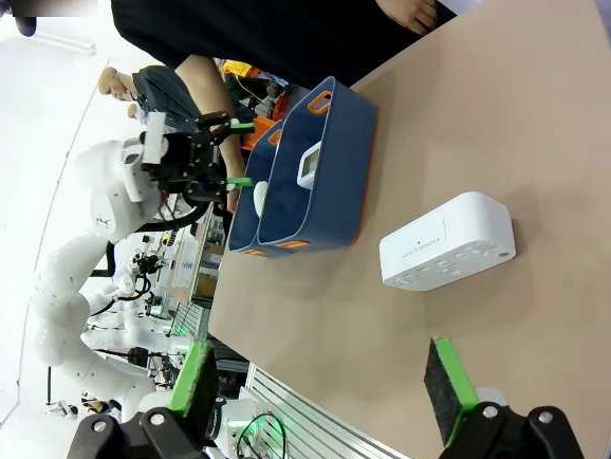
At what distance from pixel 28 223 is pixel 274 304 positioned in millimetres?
5165

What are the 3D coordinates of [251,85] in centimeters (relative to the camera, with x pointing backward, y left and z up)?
(-422.4, 63.2, 167.9)

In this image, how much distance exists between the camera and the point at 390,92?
24.21 inches

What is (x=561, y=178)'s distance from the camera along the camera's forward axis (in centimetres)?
29.9

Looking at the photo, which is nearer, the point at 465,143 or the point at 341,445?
the point at 465,143

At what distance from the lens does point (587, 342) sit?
9.30 inches

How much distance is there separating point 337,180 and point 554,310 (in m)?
0.37

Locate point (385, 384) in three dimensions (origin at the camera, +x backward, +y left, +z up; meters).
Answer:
(-0.433, -0.097, -0.188)

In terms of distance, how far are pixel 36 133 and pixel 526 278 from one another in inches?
230.47

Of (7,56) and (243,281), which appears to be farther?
(7,56)

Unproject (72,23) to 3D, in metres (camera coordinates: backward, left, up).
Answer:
(-4.133, 3.267, 2.921)

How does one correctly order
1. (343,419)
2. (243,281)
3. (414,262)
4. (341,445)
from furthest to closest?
(243,281), (341,445), (343,419), (414,262)

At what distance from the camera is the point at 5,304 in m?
4.13

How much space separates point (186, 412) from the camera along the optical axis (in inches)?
4.41

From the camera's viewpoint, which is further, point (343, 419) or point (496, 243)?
point (343, 419)

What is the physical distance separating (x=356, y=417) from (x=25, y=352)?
5780 mm

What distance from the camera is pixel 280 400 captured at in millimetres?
1018

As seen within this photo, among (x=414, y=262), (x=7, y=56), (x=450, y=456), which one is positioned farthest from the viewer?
(x=7, y=56)

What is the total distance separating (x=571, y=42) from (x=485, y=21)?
0.16 meters

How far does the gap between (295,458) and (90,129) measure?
17.571 ft

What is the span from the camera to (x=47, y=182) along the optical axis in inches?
175.60

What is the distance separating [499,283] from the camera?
0.34 m

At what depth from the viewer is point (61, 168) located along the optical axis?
456.5 cm
